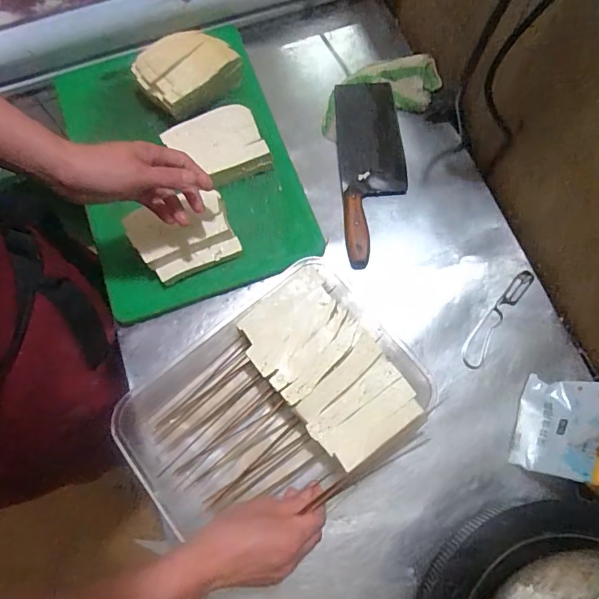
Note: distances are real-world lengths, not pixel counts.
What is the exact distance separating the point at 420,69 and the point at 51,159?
603mm

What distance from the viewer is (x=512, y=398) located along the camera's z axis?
2.094 feet

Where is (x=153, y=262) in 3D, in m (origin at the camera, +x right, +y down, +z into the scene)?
(-0.203, -0.052, 0.623)

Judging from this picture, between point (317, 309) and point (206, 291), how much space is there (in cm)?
19.1

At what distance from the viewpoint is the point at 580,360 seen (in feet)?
2.121

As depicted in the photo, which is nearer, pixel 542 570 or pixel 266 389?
pixel 542 570

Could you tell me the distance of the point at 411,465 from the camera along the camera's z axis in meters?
0.627

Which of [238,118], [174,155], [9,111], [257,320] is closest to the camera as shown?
[9,111]

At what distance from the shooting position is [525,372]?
2.122ft

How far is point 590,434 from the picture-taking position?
56.4 centimetres

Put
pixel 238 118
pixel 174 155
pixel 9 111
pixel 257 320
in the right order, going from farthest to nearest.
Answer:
1. pixel 238 118
2. pixel 257 320
3. pixel 174 155
4. pixel 9 111

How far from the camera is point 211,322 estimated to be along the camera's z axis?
2.244ft

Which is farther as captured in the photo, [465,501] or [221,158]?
[221,158]

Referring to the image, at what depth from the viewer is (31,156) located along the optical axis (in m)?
0.430

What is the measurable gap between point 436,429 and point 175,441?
35.9cm

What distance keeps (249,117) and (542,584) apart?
0.667m

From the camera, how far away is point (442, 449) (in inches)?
24.88

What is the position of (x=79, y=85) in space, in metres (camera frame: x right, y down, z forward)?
(-0.393, -0.383, 0.786)

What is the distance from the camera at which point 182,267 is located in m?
0.644

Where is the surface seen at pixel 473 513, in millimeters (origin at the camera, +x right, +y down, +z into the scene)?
(229, 281, 612)

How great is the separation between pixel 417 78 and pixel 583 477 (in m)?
0.634

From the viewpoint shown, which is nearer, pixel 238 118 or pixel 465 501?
pixel 465 501

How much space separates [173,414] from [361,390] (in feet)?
0.861
